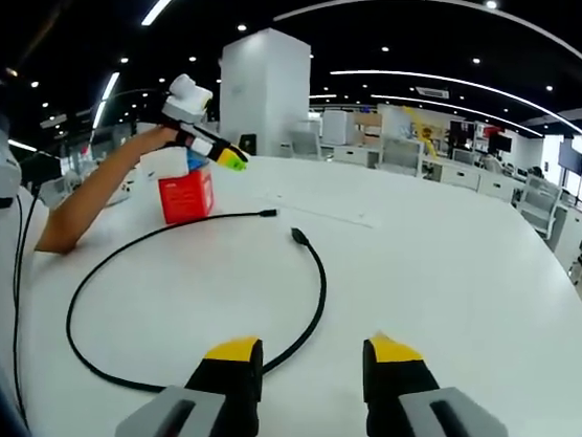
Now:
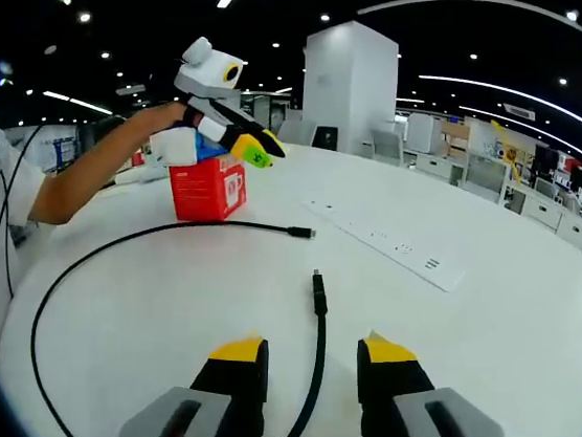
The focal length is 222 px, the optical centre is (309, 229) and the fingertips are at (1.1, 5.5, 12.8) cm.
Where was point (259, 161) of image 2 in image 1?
[237, 167]
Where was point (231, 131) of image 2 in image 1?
[216, 147]
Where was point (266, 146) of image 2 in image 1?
[239, 155]
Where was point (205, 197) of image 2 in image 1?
[192, 201]
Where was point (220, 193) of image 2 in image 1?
[203, 196]
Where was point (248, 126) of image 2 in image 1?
[221, 142]
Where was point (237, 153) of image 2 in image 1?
[222, 163]
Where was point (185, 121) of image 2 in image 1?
[178, 141]
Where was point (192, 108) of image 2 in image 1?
[183, 131]
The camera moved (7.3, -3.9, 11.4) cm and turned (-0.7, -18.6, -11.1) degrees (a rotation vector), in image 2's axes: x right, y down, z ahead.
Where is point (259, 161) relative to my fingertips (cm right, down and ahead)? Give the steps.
Same point in image 1: (237, 167)
Lens distortion: small
Without the rotation = (237, 167) rotated by (0.7, 18.6, 11.1) degrees = (324, 161)
Parallax in x = 324 - 259 = 65 px
Pixels from centre = 324 - 309 = 15 px
Depth = (focal length * move right - pixels from centre * move ahead) / parallax = (222 * 7.3 - 15 * 11.4) / 65 = (1620.6 - 171) / 65 = 1449.6 / 65 = 22.3 cm
Right of the camera: about -5.4 cm
Down from the camera: about -7.2 cm
Offset = (right, down, depth) - fingertips = (-5.4, -7.2, 22.3) - (1.1, 5.5, 12.8) = (-6.5, -12.7, 9.5) cm
Between the fingers? no
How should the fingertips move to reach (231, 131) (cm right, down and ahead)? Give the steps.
Same point in image 1: (216, 147)
Lens distortion: noticeable, but triangulation still works here
Without the rotation = (216, 147) rotated by (0.7, 18.6, 11.1) degrees = (309, 141)
Parallax in x = 309 - 231 = 78 px
Pixels from centre = 309 - 309 = 0 px
Depth = (focal length * move right - pixels from centre * move ahead) / parallax = (222 * 7.3 - 0 * 11.4) / 78 = (1620.6 - 0) / 78 = 1620.6 / 78 = 20.8 cm
Right of the camera: about -8.3 cm
Down from the camera: about -10.4 cm
Offset = (right, down, depth) - fingertips = (-8.3, -10.4, 20.8) - (1.1, 5.5, 12.8) = (-9.4, -15.9, 8.0) cm
Between the fingers? no
